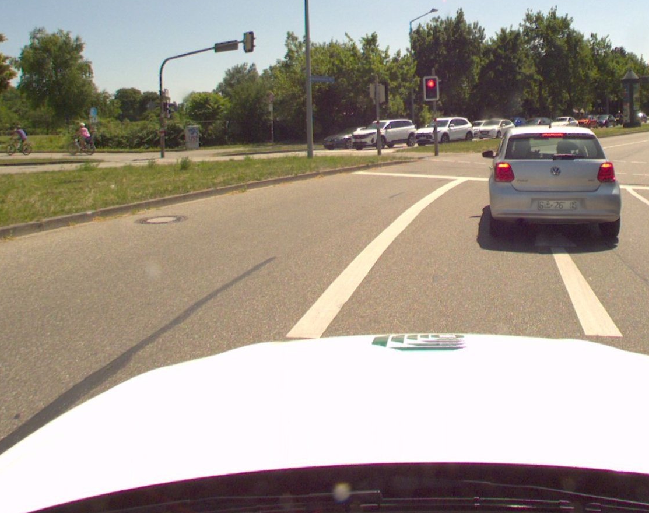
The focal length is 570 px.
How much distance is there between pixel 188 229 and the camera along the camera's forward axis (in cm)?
882

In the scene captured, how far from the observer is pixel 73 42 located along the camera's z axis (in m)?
58.2

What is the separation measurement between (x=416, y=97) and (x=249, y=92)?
49.5 feet

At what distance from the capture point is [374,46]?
127 feet

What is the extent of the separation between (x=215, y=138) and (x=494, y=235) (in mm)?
35265

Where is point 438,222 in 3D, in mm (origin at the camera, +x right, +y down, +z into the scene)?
(1731, -493, 8550)

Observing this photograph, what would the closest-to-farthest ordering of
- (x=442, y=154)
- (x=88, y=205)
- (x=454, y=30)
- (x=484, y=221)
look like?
(x=484, y=221)
(x=88, y=205)
(x=442, y=154)
(x=454, y=30)

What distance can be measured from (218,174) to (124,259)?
8.43m

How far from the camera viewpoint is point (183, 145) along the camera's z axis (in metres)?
40.1

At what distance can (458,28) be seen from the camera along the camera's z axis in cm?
4442

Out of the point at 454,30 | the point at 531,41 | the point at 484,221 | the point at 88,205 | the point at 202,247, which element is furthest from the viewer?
the point at 531,41

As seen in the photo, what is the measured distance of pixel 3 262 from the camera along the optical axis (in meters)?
7.26

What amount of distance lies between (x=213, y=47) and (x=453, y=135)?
13.8m

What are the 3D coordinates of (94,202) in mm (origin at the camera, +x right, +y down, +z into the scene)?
(-3970, -1004, 10710)

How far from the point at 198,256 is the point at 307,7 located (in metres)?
14.1

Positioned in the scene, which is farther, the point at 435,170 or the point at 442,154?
the point at 442,154

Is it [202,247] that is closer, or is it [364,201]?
[202,247]

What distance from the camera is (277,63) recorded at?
43.0 metres

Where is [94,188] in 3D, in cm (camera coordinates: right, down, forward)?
(-477, -149, 1276)

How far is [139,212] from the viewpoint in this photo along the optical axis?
34.8ft

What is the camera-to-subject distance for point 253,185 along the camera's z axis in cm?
1351

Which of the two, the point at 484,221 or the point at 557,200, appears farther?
the point at 484,221

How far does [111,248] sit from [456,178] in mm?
9275
